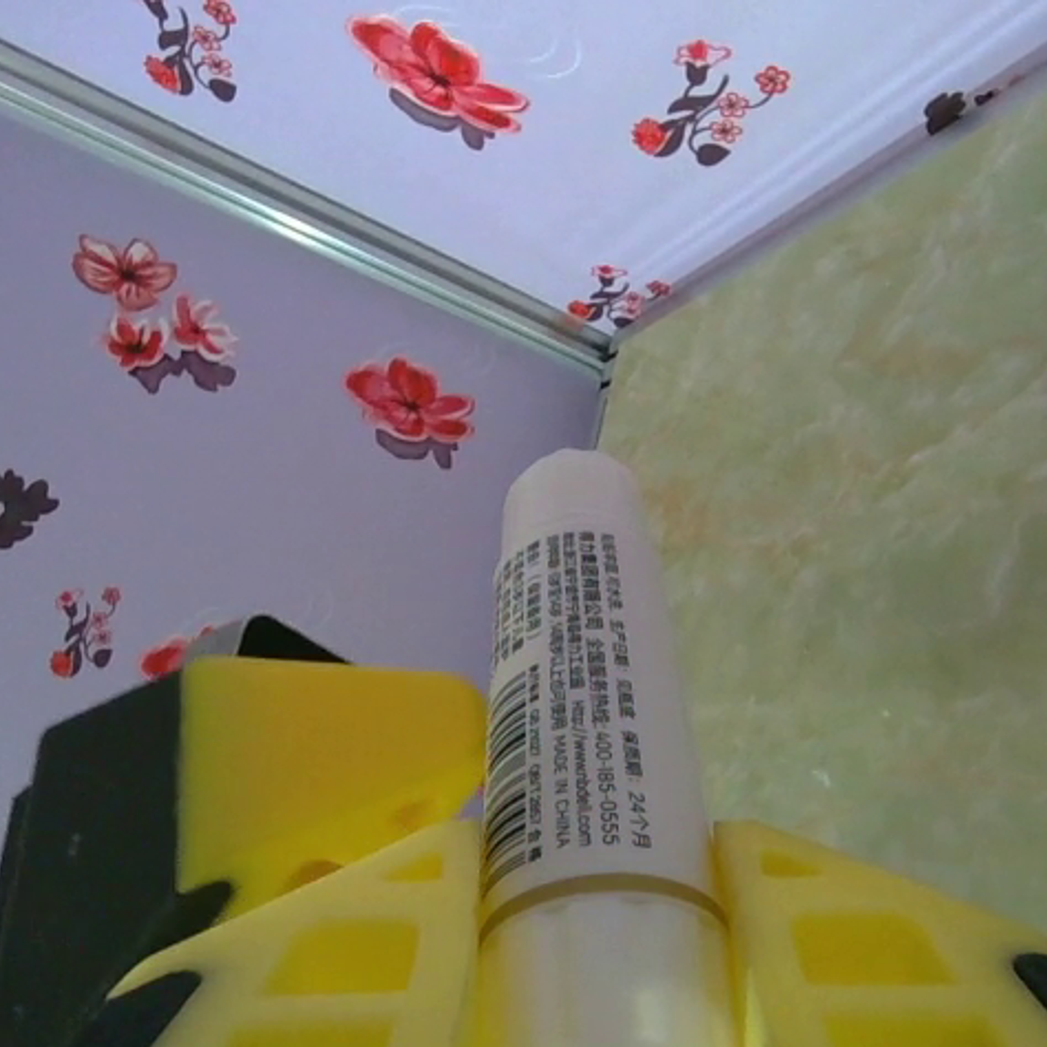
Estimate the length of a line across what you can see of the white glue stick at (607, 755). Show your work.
Actual size ≈ 2.2 cm
Opposite edges: (489, 755), (694, 755)
Apparent size = 694 − 489 = 205 px
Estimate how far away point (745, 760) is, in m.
0.459
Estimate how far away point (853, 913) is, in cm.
6.9
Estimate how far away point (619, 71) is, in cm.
52.5
